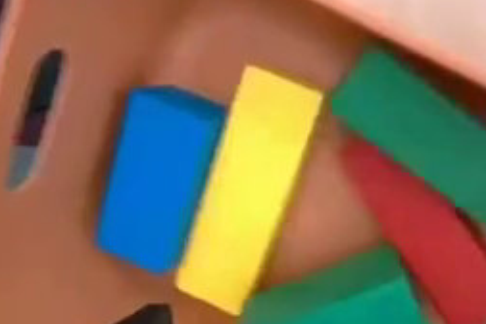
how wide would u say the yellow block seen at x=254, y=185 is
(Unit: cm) 3.2 centimeters
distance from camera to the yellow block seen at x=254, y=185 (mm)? 218 millimeters
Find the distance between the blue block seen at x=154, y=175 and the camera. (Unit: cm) 21.5 centimeters
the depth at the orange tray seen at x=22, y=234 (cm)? 20.6 centimeters
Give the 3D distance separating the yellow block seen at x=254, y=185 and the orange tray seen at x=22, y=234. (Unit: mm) 80 millimeters
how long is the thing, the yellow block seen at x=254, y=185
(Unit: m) 0.090 meters
